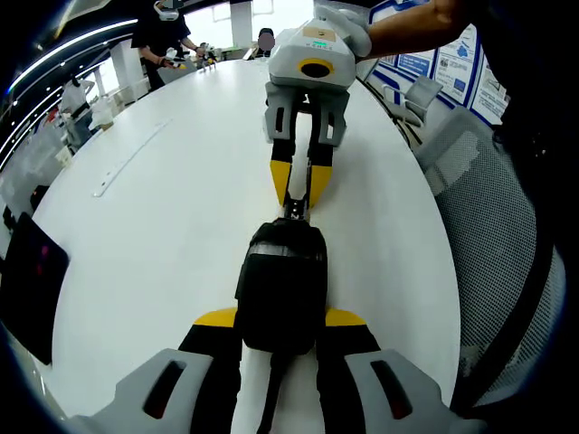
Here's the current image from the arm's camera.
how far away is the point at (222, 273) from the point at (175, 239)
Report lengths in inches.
2.9 in
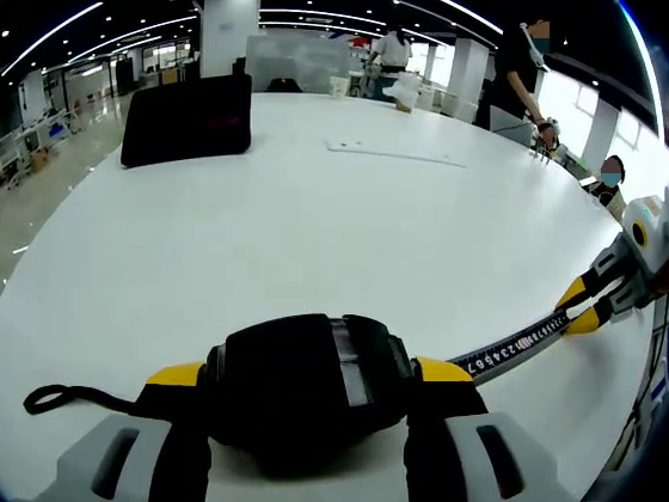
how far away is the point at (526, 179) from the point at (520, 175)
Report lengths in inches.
1.0 in
